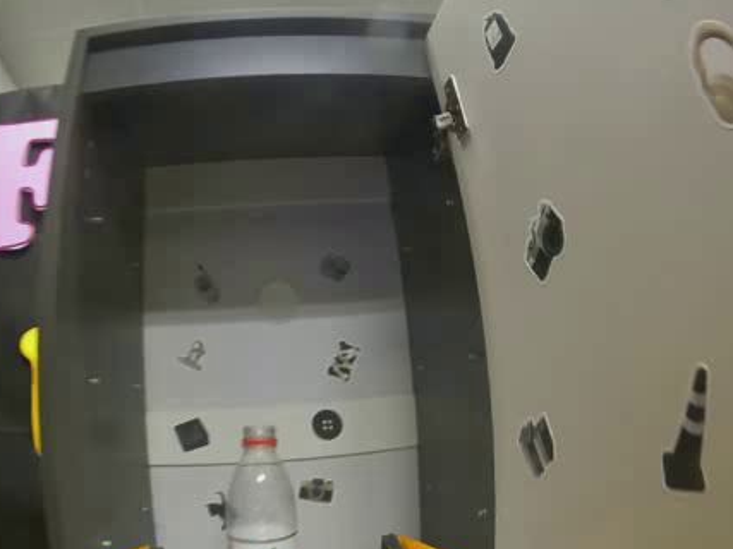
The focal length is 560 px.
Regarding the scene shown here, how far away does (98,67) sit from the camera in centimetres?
46.8

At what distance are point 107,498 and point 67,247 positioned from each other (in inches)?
10.86

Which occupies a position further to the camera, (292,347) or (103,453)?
(292,347)

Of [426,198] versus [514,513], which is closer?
[514,513]

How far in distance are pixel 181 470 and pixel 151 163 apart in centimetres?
46.0

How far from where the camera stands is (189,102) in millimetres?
530

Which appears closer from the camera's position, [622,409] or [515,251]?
[622,409]

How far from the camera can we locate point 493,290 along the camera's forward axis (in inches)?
16.70

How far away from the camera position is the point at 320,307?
715 millimetres

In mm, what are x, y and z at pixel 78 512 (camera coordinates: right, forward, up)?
(-229, 364, -226)

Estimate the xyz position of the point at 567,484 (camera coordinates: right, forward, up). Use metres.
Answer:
(0.130, 0.300, -0.144)

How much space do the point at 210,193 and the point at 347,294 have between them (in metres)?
0.250

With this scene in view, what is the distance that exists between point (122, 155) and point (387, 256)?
1.250ft

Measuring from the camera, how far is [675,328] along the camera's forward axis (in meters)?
0.219

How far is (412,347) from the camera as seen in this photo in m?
0.686

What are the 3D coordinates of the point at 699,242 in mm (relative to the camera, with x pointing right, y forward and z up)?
(145, 204, 16)

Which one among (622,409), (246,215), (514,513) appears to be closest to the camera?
(622,409)

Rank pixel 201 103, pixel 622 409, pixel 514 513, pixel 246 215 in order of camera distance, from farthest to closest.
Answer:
pixel 246 215
pixel 201 103
pixel 514 513
pixel 622 409

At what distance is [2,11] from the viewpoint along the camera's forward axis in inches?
80.35

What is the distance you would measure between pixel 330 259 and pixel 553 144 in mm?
457

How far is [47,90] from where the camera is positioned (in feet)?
3.537

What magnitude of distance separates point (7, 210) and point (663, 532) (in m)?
1.173

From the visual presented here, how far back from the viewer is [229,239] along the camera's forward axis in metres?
0.718
